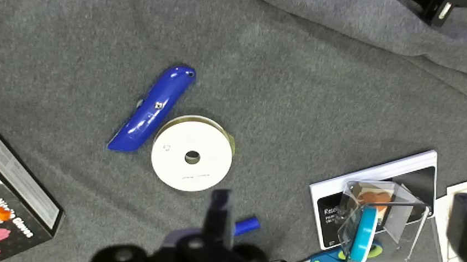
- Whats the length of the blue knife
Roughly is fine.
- 14 cm
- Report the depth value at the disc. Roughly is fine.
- 52 cm
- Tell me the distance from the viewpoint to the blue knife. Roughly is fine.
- 48 cm
